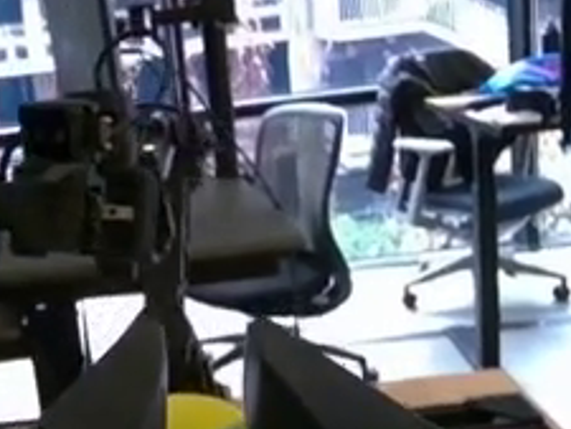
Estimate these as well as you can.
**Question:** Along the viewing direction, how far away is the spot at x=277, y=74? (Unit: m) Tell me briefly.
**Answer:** Along the camera's viewing axis, the spot at x=277, y=74 is 4.20 m out.

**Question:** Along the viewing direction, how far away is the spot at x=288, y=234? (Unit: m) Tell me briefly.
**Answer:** Along the camera's viewing axis, the spot at x=288, y=234 is 1.27 m out.

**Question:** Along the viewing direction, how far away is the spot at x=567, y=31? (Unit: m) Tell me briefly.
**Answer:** Along the camera's viewing axis, the spot at x=567, y=31 is 2.48 m out.

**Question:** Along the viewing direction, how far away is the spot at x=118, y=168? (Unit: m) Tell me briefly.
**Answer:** Along the camera's viewing axis, the spot at x=118, y=168 is 0.56 m out.

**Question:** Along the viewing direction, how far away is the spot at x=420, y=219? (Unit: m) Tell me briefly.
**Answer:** Along the camera's viewing axis, the spot at x=420, y=219 is 3.89 m out.

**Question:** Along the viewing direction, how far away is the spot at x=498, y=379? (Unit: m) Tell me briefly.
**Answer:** Along the camera's viewing axis, the spot at x=498, y=379 is 1.05 m out.

